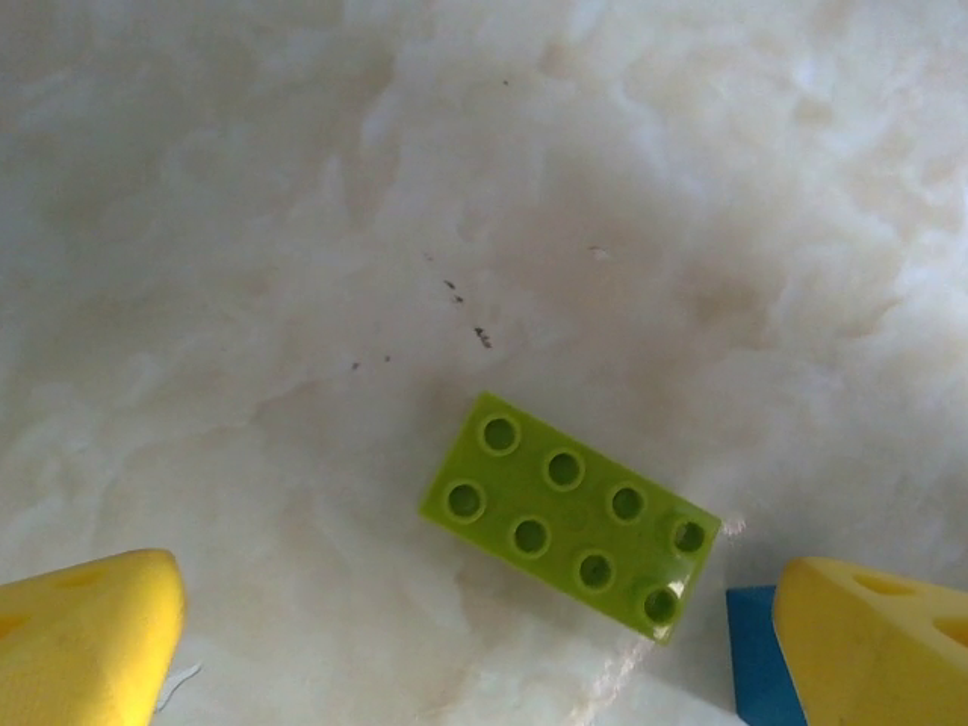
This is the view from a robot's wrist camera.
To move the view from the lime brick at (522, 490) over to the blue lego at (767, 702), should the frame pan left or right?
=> right
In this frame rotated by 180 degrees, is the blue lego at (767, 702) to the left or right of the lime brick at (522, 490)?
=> left
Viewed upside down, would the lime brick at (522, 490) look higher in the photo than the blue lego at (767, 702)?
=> no
